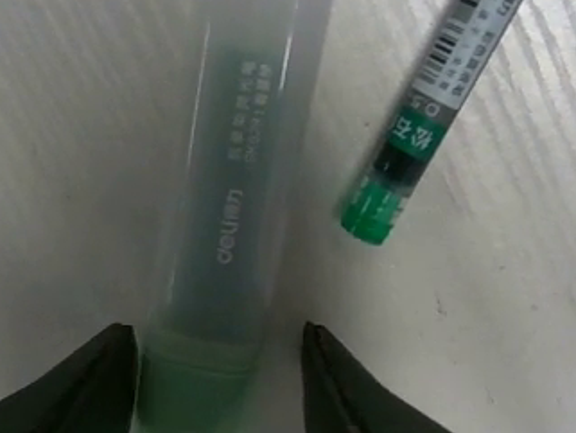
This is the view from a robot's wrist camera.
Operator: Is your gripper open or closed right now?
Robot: Open
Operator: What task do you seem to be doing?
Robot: Probably picking up a pen or marker
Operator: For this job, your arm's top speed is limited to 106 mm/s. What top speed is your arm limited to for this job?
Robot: My arm is limited to a top speed of 106 mm/s.
Operator: Depth reading at the green marker at 246,180?
Robot: The camera is 13.2 cm from the green marker at 246,180.
Operator: Tell me how far it is between the green marker at 246,180 and point 503,218.
Robot: 5.1 cm
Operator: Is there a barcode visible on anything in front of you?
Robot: Yes, there is a barcode on the slim item at the upper right.
Operator: Point 503,218 is how far from the camera?
Robot: It's roughly 14.0 cm from the lens.
